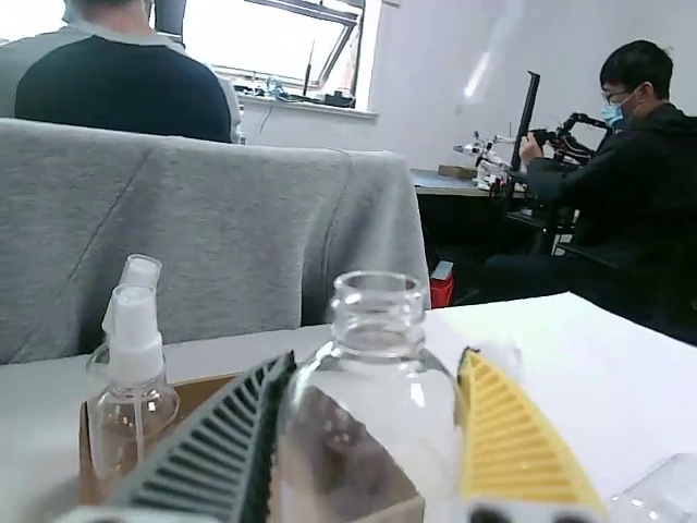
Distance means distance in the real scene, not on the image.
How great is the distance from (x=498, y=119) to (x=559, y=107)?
0.417 m

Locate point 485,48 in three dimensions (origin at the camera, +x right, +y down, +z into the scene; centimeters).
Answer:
(75.7, -119.2, 274.0)

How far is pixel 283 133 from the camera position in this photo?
2513mm

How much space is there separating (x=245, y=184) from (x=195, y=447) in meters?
0.383

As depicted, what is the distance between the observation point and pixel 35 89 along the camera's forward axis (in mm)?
756

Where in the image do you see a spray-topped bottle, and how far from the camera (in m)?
(134,404), 0.236 m

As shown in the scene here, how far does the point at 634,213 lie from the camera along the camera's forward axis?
167.8 cm

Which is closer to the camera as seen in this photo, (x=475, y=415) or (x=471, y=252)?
(x=475, y=415)

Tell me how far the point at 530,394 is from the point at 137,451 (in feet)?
1.175

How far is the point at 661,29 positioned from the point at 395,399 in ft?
10.705

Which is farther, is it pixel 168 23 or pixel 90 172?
pixel 168 23

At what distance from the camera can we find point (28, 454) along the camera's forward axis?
33.6 centimetres

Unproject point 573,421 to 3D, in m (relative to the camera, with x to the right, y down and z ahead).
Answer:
(0.196, 0.138, 0.431)

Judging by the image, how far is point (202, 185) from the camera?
1.414 ft

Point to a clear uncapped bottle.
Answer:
(376, 320)

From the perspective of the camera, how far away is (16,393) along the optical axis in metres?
0.399

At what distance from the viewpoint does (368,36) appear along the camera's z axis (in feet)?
8.394

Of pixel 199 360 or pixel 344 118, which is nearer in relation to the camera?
pixel 199 360

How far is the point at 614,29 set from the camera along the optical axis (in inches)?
110.40

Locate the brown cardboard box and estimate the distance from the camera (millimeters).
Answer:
[86,441], 261 millimeters
